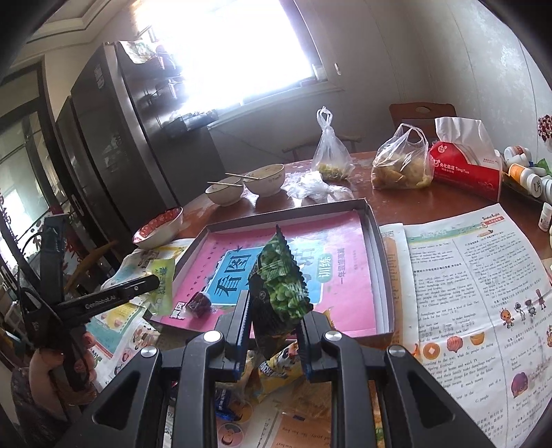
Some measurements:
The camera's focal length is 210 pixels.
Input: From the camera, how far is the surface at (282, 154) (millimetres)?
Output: 1318 mm or so.
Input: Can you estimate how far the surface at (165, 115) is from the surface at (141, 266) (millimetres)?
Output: Around 896 mm.
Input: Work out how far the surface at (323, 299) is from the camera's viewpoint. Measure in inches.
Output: It's roughly 8.8 in from the lens.
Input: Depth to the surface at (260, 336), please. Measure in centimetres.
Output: 10.3 cm, roughly.
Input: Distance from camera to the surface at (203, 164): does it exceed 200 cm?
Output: no
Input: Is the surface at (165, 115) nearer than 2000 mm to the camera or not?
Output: yes
